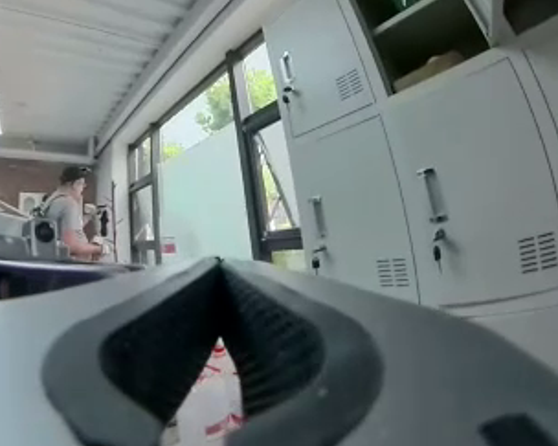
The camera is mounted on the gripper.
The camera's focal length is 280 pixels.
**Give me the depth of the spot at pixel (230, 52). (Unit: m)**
Roughly 1.93m

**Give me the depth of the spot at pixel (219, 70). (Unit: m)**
Roughly 2.12m

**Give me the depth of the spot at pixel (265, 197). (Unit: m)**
Roughly 1.99m

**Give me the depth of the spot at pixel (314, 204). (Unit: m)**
Roughly 0.77m

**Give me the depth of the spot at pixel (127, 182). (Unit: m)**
Roughly 3.68m

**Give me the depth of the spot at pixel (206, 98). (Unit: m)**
Roughly 2.31m

